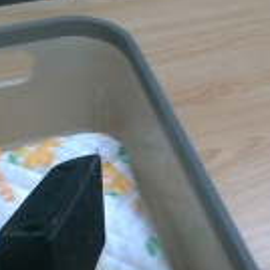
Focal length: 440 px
Between pixel (254, 105) and pixel (3, 97), the nearer to the camera turns out to be pixel (3, 97).
From the viewpoint of this photo, the grey plastic bin seen at (196, 194) is 8 inches away.
Between pixel (137, 75) and pixel (51, 132), the one more in the foreground is pixel (137, 75).
Weighing pixel (168, 200) against pixel (37, 51) for camera distance, the nearer is pixel (168, 200).
The real-world distance between pixel (137, 75) and pixel (37, 51) is approximately 3 inches.
From where the picture was taken, pixel (252, 8) is about 18 inches away.
